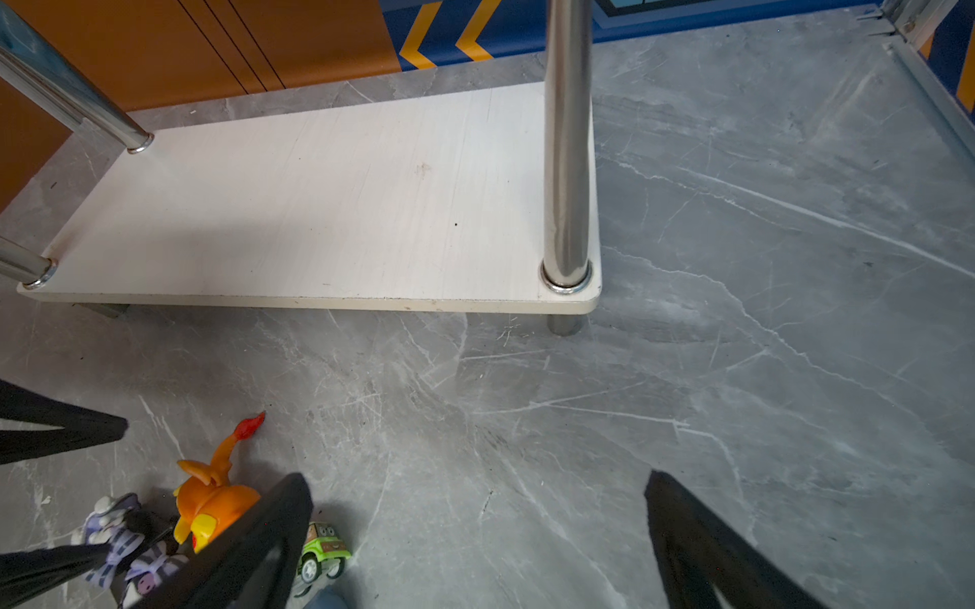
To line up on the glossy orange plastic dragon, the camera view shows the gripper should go down.
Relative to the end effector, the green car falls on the left.
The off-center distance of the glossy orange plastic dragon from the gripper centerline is 16.6 centimetres to the left.
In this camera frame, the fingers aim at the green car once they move down.
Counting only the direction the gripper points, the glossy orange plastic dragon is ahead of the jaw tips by 7.5 centimetres.
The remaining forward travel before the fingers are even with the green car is 5.5 centimetres.
